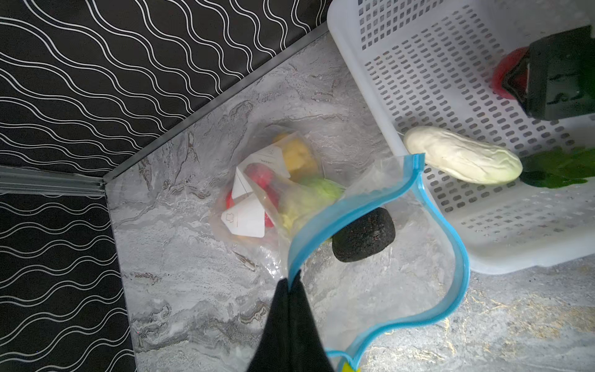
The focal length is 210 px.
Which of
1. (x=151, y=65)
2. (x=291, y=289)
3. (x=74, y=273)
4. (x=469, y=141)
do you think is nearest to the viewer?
(x=291, y=289)

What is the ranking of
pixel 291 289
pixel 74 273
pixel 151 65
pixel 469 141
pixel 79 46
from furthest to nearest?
pixel 74 273
pixel 151 65
pixel 79 46
pixel 469 141
pixel 291 289

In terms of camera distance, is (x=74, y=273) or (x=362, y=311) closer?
(x=362, y=311)

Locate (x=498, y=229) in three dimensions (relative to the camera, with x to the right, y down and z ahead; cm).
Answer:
(22.9, 5.8, 23.0)

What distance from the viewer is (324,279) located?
0.331 m

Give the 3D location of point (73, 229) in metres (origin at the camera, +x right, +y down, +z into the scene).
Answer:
(-0.498, 0.120, 0.472)

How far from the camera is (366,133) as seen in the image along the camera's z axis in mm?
344

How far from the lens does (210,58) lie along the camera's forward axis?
0.392 metres

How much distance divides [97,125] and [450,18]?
0.656 meters

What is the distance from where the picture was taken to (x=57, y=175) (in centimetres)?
46.0

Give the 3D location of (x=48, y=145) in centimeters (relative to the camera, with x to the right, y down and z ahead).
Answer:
(-47.7, -5.0, 40.6)

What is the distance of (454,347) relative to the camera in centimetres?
27.2

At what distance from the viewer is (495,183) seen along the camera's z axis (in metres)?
0.254

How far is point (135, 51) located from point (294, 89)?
26.6 centimetres

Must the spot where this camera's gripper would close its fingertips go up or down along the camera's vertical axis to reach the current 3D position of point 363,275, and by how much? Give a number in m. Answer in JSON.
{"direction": "down", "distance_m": 0.093}

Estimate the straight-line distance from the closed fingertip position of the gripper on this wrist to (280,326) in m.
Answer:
0.026

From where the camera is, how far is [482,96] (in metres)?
0.299

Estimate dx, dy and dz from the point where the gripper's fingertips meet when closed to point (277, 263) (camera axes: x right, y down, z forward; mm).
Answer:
(-25, 92, 260)

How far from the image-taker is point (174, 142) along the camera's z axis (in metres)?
0.459

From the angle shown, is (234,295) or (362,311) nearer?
(362,311)

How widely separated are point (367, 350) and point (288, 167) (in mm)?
273

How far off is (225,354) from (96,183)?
495mm

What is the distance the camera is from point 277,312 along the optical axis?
75mm

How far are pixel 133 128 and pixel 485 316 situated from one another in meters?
0.678

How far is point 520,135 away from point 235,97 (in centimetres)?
46.2

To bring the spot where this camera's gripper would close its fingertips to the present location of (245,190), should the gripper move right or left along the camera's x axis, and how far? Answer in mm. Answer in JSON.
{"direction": "left", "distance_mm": 73}
